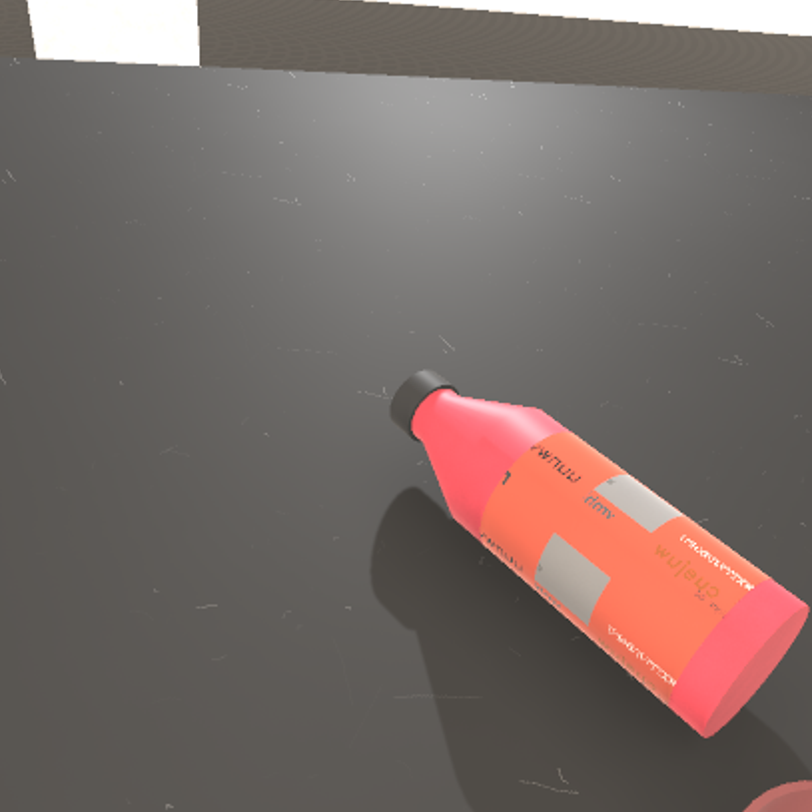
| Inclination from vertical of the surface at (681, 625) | 39° |
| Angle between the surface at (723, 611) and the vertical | 64° |
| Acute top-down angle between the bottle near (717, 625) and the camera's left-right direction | 51° |
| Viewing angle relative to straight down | 53° |
